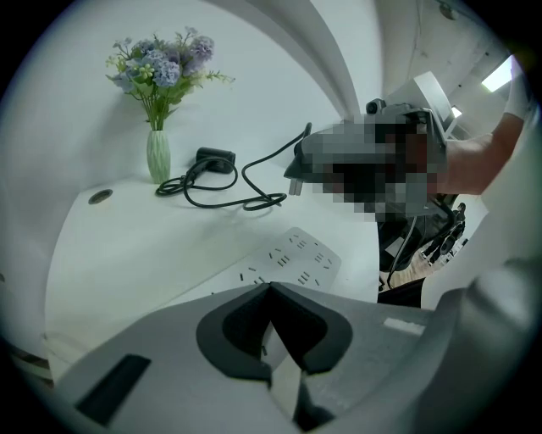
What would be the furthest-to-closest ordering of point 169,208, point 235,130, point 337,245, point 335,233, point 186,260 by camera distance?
point 235,130
point 335,233
point 337,245
point 169,208
point 186,260

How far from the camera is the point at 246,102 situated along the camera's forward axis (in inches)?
16.50

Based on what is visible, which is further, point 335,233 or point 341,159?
point 335,233

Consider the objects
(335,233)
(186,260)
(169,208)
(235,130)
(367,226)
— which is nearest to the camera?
(186,260)

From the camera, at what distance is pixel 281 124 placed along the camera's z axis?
0.630 meters

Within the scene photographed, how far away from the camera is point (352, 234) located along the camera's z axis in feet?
0.966

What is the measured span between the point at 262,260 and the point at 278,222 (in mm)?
126

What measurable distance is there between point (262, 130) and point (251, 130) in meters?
0.073

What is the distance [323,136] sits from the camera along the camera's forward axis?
0.279 feet

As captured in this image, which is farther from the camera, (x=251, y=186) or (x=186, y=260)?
(x=251, y=186)

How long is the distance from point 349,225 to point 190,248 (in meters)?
0.377

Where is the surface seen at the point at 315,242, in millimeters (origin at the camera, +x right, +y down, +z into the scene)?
(66, 41, 185)

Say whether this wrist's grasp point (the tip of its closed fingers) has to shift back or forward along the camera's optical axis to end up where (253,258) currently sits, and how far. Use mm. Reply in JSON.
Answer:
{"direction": "forward", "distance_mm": 27}

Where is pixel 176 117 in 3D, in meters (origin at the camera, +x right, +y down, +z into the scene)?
(-0.289, -0.300, 0.277)

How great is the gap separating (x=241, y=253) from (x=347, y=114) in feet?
6.518

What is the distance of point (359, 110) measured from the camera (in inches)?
39.80

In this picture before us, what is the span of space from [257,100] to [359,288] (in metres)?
0.710

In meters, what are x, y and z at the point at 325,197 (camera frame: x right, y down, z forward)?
(0.207, -0.072, 0.464)

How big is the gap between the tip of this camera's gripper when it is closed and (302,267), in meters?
0.045

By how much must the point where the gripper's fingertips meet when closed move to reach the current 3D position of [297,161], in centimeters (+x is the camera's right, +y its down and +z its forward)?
(1.6, -10.3, 0.1)

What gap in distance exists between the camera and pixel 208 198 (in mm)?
262

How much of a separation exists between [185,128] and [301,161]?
0.439 meters

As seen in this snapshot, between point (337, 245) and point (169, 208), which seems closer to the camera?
point (169, 208)

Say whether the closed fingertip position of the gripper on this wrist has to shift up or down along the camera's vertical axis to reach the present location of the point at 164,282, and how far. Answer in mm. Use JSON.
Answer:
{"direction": "down", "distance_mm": 23}

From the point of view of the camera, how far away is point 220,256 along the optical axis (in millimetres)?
161

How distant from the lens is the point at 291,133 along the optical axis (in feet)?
2.413

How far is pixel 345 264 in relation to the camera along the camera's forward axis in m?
0.204
